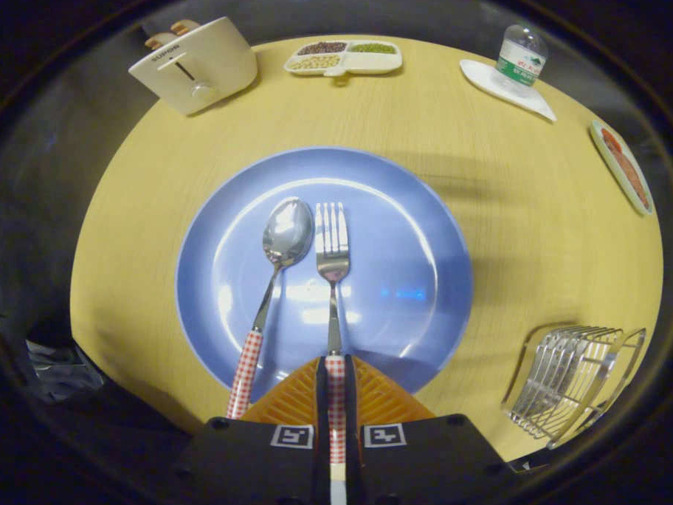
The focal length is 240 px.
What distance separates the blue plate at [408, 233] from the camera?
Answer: 15.9 centimeters
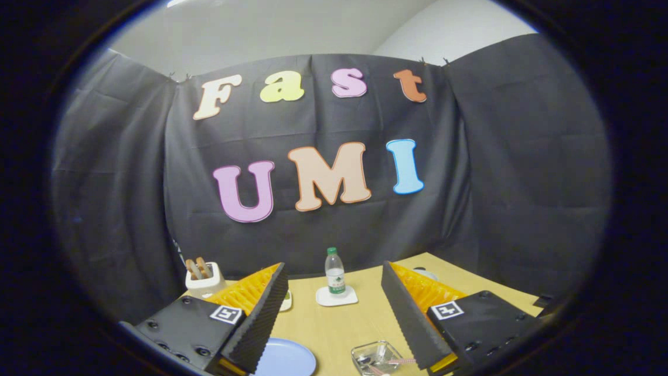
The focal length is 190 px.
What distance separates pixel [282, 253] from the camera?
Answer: 82.6 centimeters
